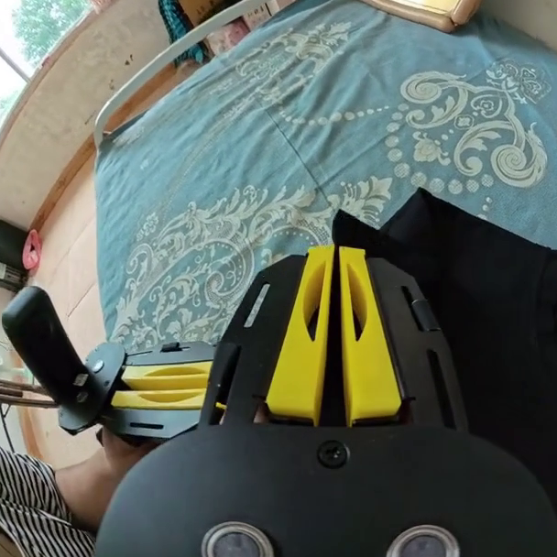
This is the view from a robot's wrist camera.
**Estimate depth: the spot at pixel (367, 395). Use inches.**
2.4 inches

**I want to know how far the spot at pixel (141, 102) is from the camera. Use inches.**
79.6 inches

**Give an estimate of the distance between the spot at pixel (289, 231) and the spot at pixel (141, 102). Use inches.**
109.2 inches

